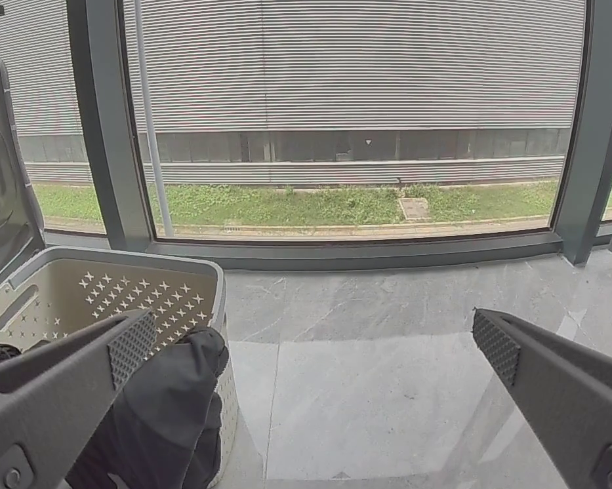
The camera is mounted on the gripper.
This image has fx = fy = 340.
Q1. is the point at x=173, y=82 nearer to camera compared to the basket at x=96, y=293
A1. No.

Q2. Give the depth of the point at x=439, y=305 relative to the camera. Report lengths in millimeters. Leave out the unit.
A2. 948

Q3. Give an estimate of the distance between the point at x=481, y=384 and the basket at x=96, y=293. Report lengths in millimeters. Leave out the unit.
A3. 825

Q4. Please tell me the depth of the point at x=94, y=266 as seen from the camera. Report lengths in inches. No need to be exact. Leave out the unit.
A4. 23

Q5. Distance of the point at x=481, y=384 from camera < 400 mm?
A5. No.

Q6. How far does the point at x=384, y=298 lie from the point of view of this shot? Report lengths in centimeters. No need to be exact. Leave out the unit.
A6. 99

